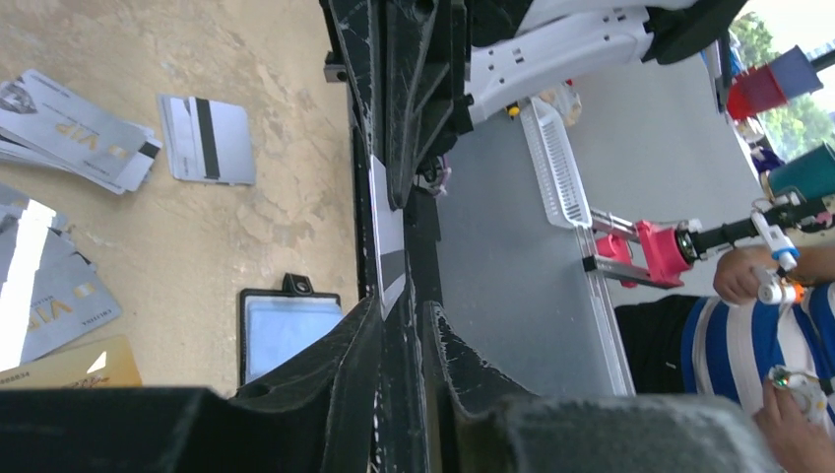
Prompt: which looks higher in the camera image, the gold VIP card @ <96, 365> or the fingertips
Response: The fingertips.

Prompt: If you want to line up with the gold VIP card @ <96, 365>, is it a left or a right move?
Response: Left.

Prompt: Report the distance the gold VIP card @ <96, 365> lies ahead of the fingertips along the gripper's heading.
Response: About 0.051 metres.

